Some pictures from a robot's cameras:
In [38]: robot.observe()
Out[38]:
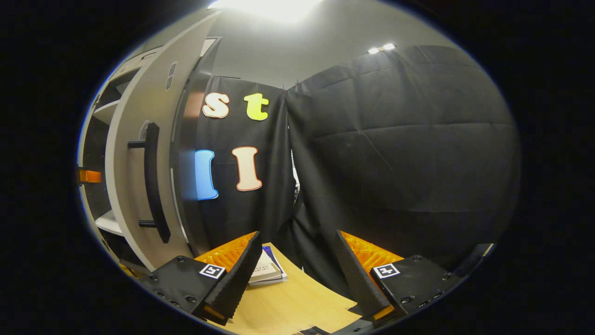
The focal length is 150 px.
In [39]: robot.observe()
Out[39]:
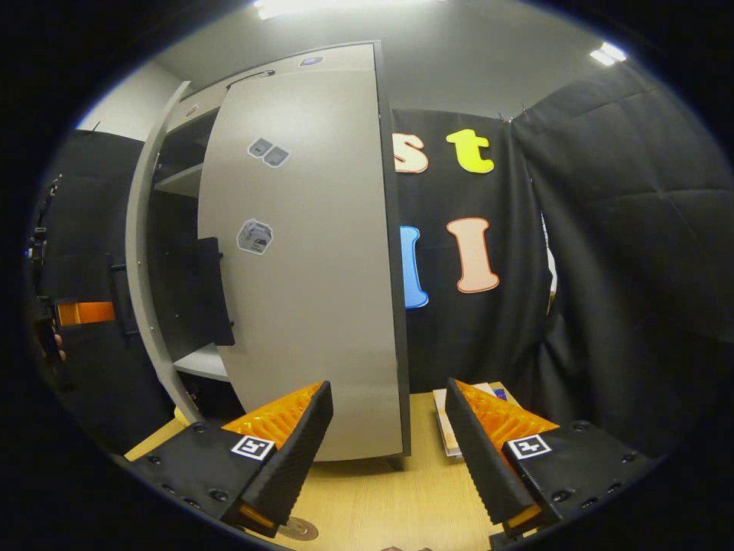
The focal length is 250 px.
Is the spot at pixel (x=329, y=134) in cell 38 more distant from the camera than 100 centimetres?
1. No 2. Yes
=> 1.
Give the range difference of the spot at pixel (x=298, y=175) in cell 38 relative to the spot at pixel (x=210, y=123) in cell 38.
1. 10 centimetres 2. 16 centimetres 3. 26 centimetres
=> 3.
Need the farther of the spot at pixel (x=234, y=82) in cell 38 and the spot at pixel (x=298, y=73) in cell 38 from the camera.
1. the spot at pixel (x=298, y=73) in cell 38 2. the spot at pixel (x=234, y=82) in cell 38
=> 1.
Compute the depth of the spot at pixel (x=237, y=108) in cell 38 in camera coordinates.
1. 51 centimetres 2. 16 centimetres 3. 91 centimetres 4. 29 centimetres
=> 3.
